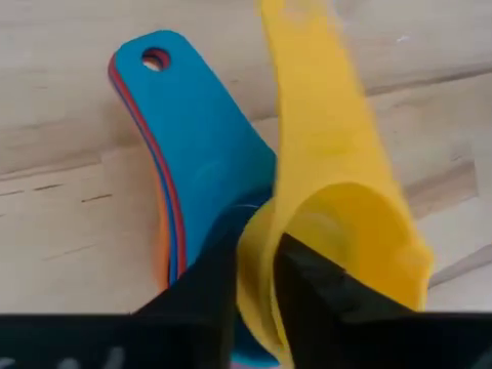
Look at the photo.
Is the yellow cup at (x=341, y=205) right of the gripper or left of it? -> Easy: right.
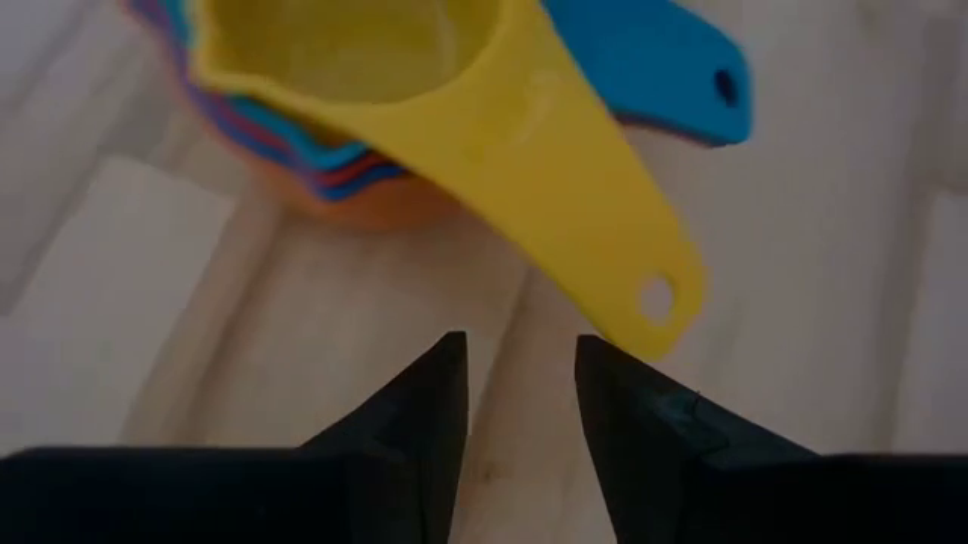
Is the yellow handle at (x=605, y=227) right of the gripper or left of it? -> Easy: right.
